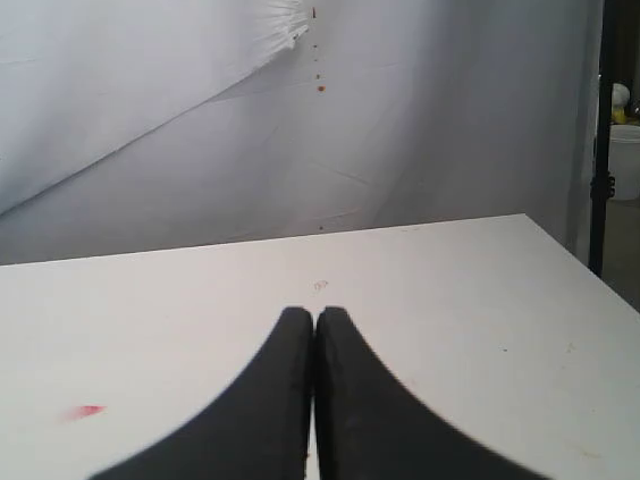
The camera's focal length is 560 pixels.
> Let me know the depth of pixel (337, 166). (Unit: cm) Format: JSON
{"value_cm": 106.1}
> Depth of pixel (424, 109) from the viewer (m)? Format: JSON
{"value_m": 1.040}
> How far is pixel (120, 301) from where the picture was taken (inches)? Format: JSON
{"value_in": 24.3}
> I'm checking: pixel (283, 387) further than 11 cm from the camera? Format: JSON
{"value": false}
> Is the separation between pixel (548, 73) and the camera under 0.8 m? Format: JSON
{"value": false}
